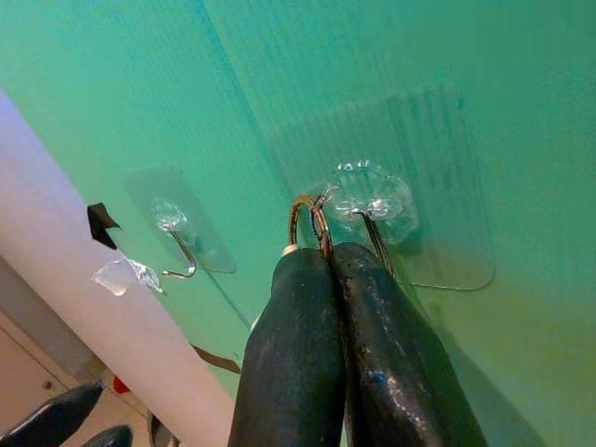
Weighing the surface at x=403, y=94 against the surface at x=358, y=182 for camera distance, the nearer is the surface at x=403, y=94.
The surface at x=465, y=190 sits 0.087 metres from the camera.
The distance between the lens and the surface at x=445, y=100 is 0.077 metres.
